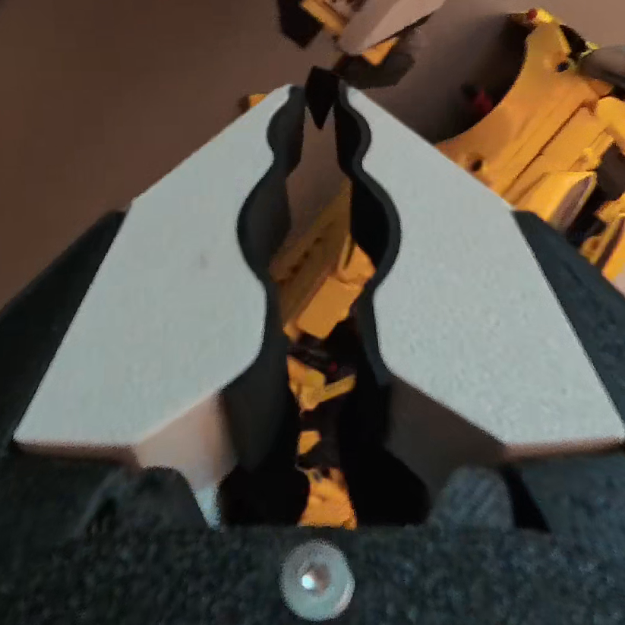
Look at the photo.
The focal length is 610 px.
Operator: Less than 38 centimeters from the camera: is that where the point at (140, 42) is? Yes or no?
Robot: Yes
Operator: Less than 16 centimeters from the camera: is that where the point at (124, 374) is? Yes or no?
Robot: Yes
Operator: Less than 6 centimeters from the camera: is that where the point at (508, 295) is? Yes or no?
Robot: No
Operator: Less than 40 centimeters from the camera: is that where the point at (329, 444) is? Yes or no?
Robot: Yes
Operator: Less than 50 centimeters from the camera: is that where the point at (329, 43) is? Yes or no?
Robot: Yes
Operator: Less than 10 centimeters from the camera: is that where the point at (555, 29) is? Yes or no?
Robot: No
